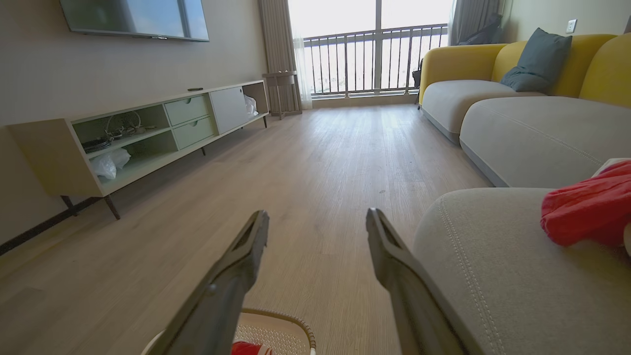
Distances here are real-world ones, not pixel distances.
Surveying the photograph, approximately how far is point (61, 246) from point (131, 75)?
41.38 inches

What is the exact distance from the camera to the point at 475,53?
84.05 inches

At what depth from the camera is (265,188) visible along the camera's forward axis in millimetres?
1339

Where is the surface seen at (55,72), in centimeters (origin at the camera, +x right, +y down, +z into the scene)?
(-125.9, -50.7, 110.9)

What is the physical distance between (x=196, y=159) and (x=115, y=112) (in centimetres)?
85.7

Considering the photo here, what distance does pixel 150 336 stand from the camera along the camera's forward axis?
0.615 metres

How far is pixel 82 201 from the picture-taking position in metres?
1.283

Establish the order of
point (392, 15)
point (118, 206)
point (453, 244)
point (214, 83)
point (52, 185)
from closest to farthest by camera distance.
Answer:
1. point (453, 244)
2. point (52, 185)
3. point (118, 206)
4. point (214, 83)
5. point (392, 15)

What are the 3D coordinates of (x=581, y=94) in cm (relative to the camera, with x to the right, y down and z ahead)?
(137.5, -42.4, 119.5)

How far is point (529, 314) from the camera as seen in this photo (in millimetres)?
235

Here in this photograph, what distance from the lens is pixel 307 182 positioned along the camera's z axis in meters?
1.361

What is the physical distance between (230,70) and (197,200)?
175.3 cm

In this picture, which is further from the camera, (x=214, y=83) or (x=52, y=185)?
(x=214, y=83)

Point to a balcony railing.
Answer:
(365,59)

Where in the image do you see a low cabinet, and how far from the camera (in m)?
(148, 133), 1.286 m

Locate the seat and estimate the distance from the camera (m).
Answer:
[517, 256], 0.299 m

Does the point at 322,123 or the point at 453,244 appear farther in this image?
the point at 322,123

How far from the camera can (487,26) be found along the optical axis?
8.179ft

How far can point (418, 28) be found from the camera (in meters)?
2.960

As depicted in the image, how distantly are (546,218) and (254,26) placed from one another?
135.27 inches
